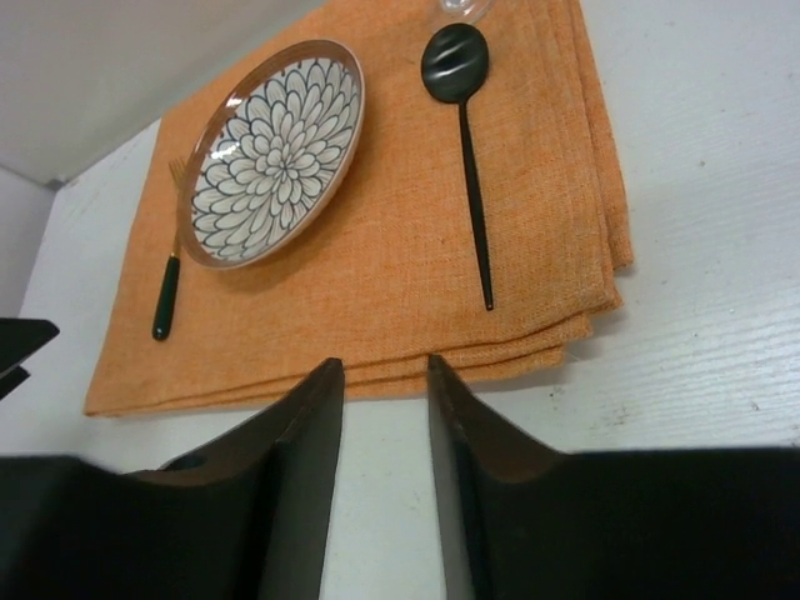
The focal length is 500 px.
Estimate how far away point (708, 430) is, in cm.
20.6
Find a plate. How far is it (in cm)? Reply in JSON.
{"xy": [270, 159], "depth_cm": 42.7}
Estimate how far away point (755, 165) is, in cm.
23.0
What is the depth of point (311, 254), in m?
0.359
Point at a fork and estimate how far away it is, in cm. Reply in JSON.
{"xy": [163, 321], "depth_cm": 43.1}
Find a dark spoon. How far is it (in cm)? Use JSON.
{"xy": [456, 53], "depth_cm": 32.2}
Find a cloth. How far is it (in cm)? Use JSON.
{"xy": [376, 288], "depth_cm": 31.1}
